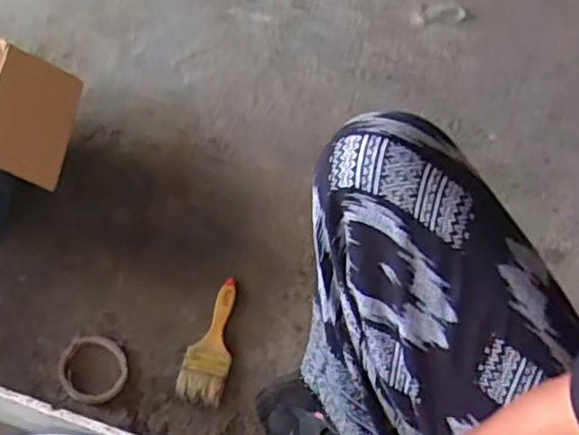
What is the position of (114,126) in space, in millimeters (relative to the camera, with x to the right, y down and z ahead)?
(-297, -154, 1089)

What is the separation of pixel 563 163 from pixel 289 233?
0.54 metres

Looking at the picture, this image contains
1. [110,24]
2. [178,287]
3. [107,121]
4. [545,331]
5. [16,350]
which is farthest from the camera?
[110,24]

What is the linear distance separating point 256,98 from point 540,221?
0.52 meters

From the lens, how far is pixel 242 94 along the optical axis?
116.2 centimetres

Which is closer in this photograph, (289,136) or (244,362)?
(244,362)

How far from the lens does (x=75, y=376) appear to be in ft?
2.60

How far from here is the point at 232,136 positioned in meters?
1.11

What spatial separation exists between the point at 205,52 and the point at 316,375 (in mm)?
712

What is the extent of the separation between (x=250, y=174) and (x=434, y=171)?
2.002ft

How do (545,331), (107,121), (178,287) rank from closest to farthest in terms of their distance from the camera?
(545,331)
(178,287)
(107,121)

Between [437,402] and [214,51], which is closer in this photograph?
[437,402]

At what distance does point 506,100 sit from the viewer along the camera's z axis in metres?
1.33

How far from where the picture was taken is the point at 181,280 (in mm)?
917

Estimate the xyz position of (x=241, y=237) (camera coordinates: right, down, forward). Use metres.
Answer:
(-0.072, 0.030, 0.975)

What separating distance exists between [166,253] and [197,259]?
0.148 ft

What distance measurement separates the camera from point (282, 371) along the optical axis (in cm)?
86.5

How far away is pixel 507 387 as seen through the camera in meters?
0.46

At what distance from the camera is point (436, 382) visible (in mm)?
479

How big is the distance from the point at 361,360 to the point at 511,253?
6.81 inches

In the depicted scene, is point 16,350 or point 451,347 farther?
point 16,350

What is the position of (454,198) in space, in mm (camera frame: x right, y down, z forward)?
(115, -13, 458)

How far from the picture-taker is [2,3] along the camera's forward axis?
4.049ft
